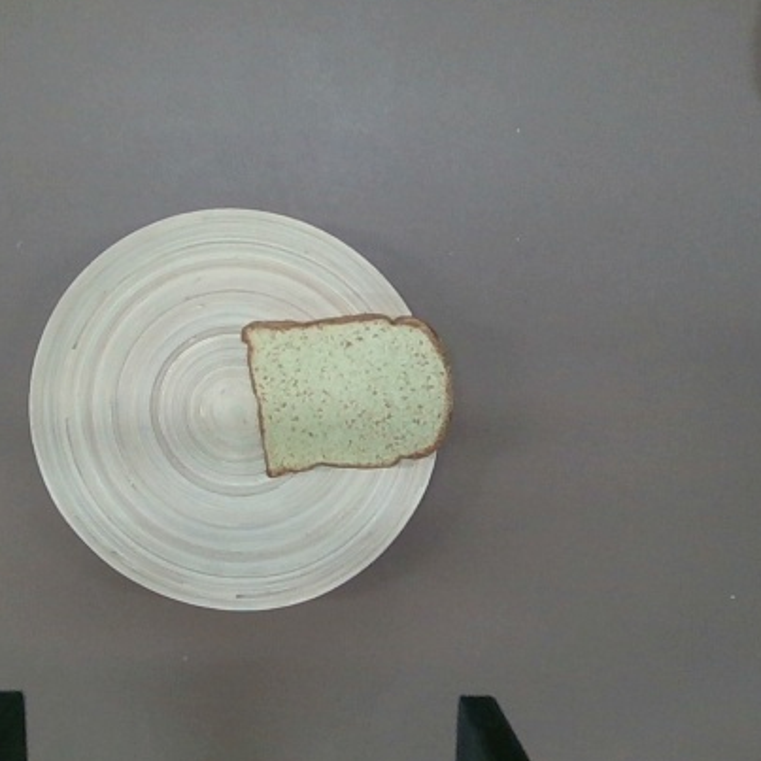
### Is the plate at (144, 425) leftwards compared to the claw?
yep

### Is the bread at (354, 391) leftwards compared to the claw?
nope

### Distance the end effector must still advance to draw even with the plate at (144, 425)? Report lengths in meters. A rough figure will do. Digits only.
0.40

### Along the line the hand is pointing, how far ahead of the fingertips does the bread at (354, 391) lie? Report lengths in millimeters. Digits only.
359

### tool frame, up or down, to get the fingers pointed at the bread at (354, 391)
up

